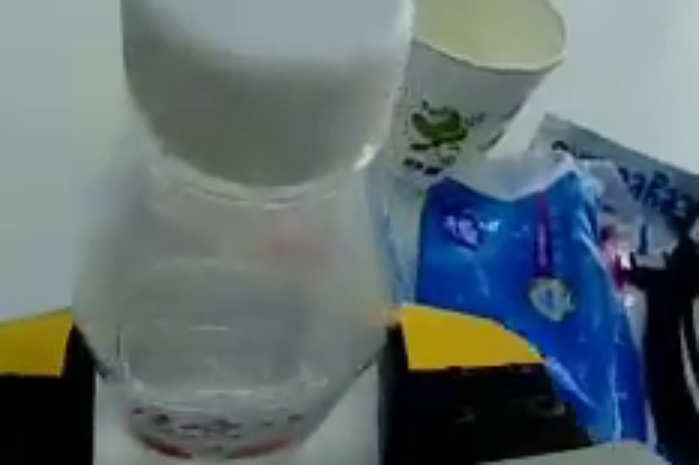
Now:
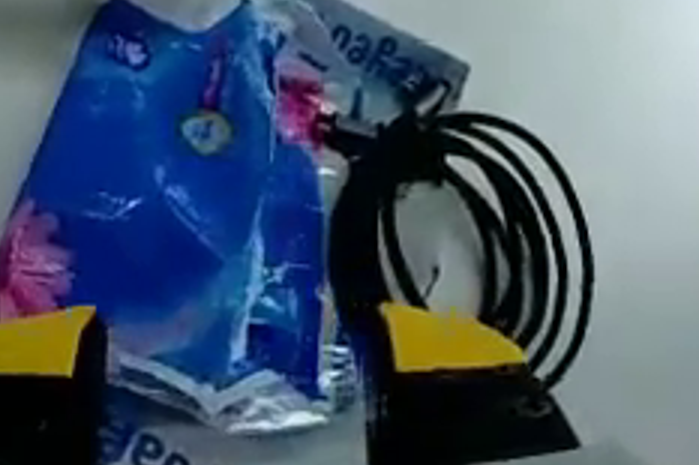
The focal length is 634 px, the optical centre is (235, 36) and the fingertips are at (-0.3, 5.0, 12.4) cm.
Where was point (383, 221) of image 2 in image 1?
[688, 348]
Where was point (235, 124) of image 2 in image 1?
[574, 287]
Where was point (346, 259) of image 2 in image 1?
[656, 381]
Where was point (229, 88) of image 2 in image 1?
[561, 254]
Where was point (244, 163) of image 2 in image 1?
[589, 321]
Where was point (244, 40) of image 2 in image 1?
[574, 210]
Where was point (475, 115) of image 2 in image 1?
out of view
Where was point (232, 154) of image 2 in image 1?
[578, 315]
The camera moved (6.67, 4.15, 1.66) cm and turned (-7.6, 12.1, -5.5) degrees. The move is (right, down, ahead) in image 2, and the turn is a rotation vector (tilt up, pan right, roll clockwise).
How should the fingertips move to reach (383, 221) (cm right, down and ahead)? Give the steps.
Match in image 1: (688, 348)
Lens distortion: too large to triangulate
Depth ~ 19.6 cm
Right of the camera ~ 4.8 cm
Down from the camera ~ 6.0 cm
From the fingertips = (right, down, depth) - fingertips = (4.8, 6.0, 19.6) - (-0.3, 5.0, 12.4) = (5.1, 1.0, 7.2) cm
Is that point where the fingertips would close? no
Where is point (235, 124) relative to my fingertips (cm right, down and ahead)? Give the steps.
Match in image 1: (574, 287)
Lens distortion: too large to triangulate
Depth ~ 19.4 cm
Right of the camera = (x - centre x) * depth / focal length = (235 - 235) * 19.4 / 634 = 0.0 cm
Down from the camera = (y - centre y) * depth / focal length = (124 - 36) * 19.4 / 634 = 2.7 cm
From the fingertips = (right, down, depth) - fingertips = (0.0, 2.7, 19.4) - (-0.3, 5.0, 12.4) = (0.3, -2.3, 7.0) cm
Is that point where the fingertips would close? no
